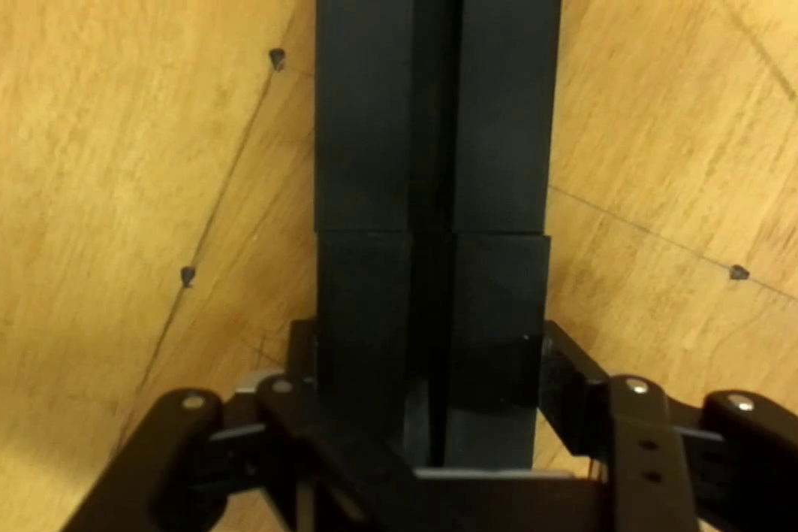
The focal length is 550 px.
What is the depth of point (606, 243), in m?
0.167
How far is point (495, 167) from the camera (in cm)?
14.2
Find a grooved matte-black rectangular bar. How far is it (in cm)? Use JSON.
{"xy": [511, 27], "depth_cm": 13.7}
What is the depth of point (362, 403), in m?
0.149
